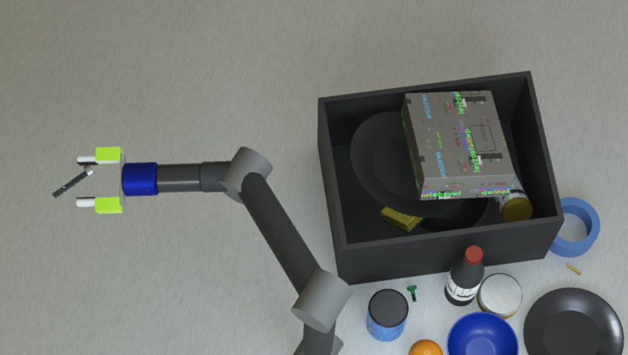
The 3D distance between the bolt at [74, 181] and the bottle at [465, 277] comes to 0.71 m.
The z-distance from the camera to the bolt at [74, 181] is 2.17 m.
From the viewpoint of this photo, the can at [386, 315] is 2.36 m away.
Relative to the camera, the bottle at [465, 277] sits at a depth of 2.33 m.
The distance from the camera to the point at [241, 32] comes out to 2.69 m.
